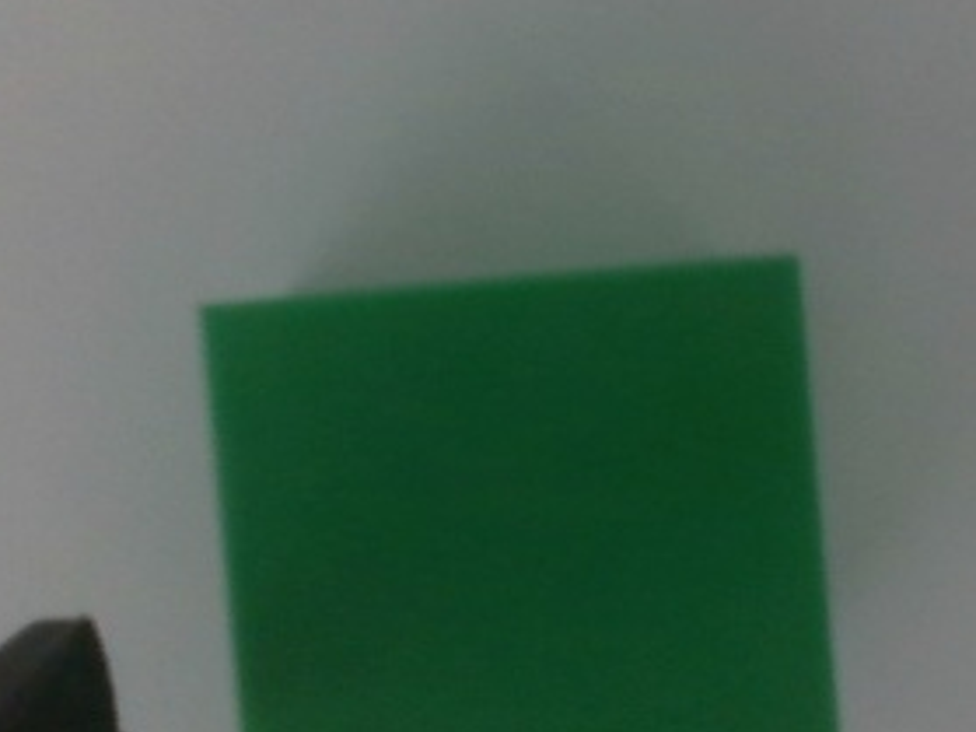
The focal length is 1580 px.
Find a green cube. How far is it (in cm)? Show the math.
Pixel: (515, 446)
Edge pixels: (234, 608), (819, 552)
Size in pixels = sqrt((819 - 234)^2 + (608 - 552)^2) = 588 px
Actual size: about 5.8 cm
Depth = focal length * actual size / size in pixels = 1580 * 5.8 / 588 = 15.6 cm
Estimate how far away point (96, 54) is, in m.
0.176
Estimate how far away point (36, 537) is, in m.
0.178
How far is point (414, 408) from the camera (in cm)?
15.3
